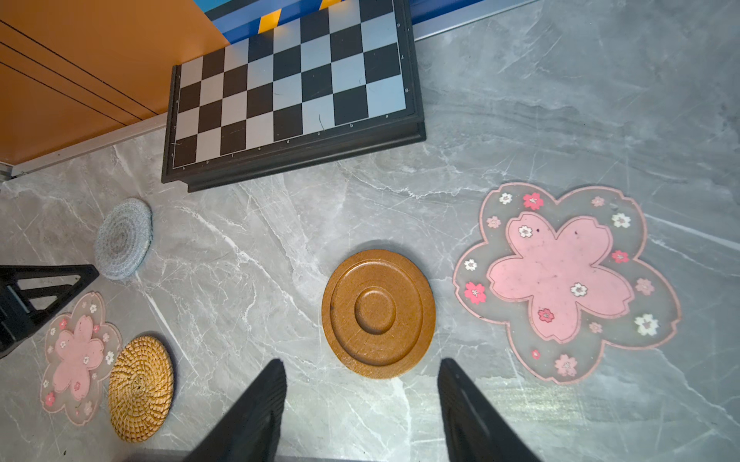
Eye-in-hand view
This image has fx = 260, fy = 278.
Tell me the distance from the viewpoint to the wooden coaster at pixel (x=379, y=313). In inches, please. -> 9.8 in.
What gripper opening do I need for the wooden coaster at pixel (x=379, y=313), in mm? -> 107 mm.
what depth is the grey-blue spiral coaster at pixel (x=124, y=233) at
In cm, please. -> 36.6 cm.
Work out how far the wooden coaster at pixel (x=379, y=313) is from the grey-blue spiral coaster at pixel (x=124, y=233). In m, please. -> 0.376 m.
